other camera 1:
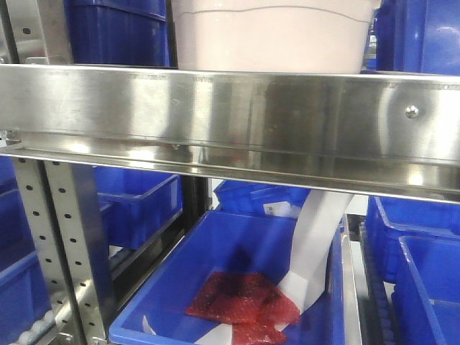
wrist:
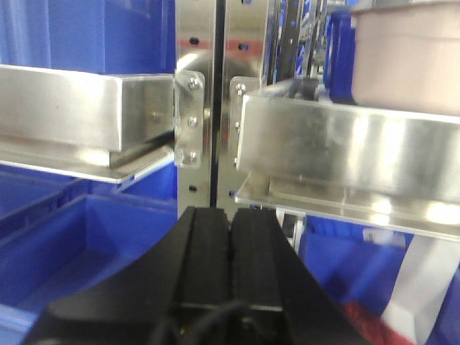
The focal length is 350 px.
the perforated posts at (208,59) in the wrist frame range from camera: 0.423 m
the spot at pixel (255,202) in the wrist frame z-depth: 0.318 m
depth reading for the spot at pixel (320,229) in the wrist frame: 1.005 m
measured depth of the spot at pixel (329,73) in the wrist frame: 0.745 m
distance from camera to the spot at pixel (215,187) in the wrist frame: 0.501 m
